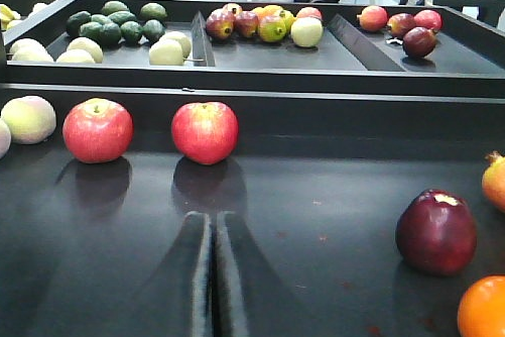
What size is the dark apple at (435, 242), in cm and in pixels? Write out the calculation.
Physical size ≈ 8.6 cm
Edge pixels: (435, 190), (435, 275)
Size in the image = 275 - 190 = 85 px
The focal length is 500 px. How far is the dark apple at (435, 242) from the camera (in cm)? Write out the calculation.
Depth = focal length * physical size / size in the image = 500 * 8.6 / 85 = 50.6 cm
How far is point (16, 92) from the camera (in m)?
0.823
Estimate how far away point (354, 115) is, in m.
0.826
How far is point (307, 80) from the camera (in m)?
0.921
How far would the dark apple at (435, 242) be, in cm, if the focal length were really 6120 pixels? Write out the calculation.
Depth = focal length * physical size / size in the image = 6120 * 8.6 / 85 = 619.2 cm
